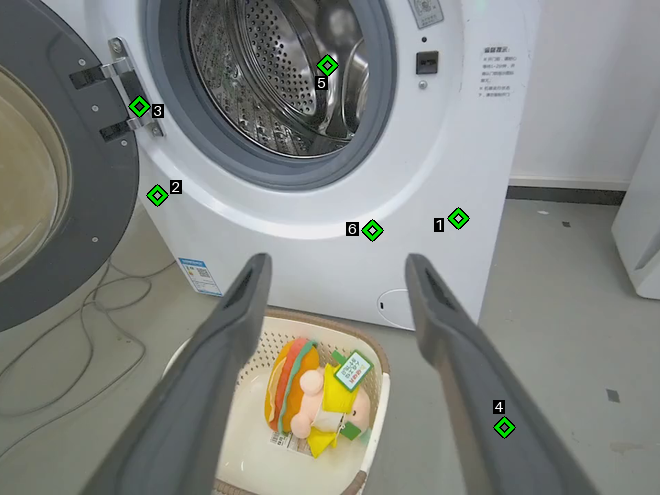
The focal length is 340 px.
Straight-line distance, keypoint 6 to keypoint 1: 4.7 inches.
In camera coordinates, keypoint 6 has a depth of 19.5 inches.
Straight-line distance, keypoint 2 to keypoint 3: 6.4 inches.
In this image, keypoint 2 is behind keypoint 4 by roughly 21.4 inches.
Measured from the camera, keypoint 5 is 29.0 inches away.
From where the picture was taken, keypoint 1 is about 17.2 inches away.
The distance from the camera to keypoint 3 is 19.4 inches.
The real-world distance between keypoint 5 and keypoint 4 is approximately 31.6 inches.
